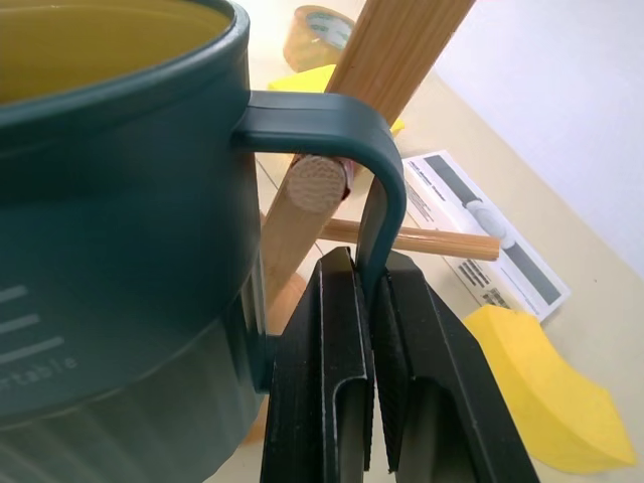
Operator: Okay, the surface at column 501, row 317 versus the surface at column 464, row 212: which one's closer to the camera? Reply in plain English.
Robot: The surface at column 501, row 317, it seems.
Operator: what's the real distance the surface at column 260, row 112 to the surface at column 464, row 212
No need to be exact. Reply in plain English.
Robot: 345 mm or so.
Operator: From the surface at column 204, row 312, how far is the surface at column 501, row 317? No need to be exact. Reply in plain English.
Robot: approx 257 mm
